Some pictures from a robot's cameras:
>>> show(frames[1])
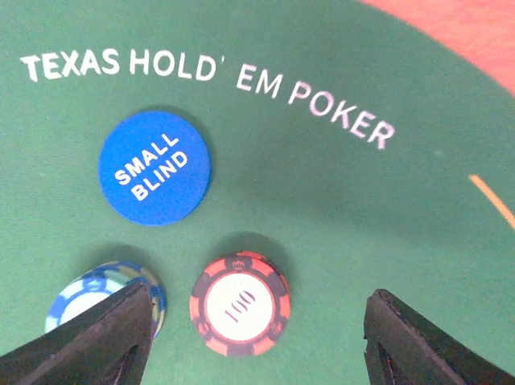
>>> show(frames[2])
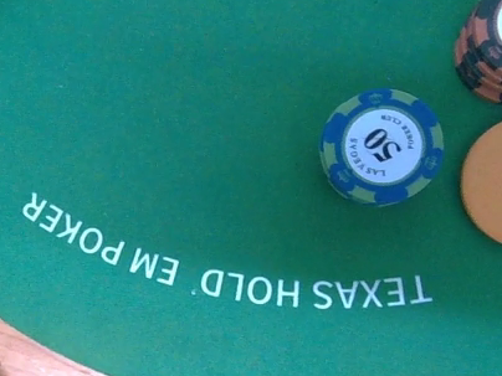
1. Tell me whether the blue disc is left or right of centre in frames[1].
Left.
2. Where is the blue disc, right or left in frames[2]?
Right.
